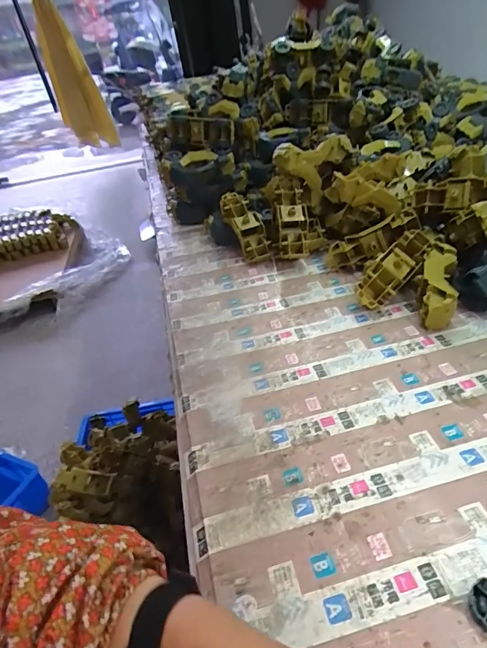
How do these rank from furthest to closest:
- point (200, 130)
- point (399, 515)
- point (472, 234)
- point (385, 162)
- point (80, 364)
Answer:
point (80, 364) > point (200, 130) > point (385, 162) > point (472, 234) > point (399, 515)

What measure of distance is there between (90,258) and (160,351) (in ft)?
3.323

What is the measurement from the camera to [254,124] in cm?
106.3

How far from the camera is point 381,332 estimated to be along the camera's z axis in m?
0.627

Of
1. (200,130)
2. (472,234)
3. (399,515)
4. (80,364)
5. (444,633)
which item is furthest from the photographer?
(80,364)

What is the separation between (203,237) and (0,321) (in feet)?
5.767

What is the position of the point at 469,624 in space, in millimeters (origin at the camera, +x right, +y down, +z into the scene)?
(177, 236, 310)

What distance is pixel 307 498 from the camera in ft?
1.381

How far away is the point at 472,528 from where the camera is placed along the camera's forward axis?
368 mm

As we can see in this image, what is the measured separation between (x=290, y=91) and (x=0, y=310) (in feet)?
6.330

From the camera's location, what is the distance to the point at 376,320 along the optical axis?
65.6cm

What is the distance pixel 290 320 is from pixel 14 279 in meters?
2.322

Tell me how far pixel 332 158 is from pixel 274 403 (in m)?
0.573

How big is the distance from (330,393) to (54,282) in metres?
2.200

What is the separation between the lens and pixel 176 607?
0.820ft

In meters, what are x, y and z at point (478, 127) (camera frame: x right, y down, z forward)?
(0.555, -0.464, 0.956)

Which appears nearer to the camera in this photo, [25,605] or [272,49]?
[25,605]

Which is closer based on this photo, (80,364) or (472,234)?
(472,234)

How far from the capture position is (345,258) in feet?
2.615

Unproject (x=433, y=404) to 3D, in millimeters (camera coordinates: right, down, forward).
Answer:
(235, 99, 498)

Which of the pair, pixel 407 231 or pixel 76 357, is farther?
pixel 76 357

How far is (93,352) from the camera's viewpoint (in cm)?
213.8

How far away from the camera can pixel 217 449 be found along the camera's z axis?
49.2 centimetres
